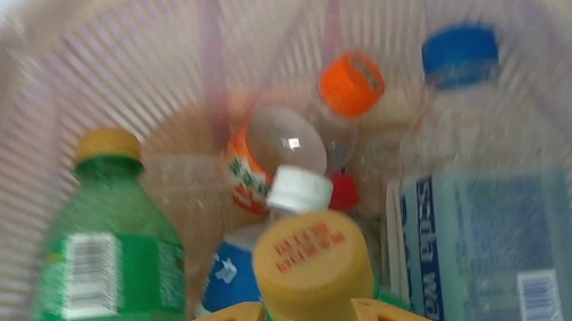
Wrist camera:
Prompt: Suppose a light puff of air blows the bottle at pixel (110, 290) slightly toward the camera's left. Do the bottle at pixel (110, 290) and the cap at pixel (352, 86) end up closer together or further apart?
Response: further apart

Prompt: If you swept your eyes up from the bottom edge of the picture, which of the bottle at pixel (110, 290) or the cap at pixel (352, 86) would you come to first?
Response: the bottle

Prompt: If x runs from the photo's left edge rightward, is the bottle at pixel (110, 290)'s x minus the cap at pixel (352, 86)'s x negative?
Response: yes

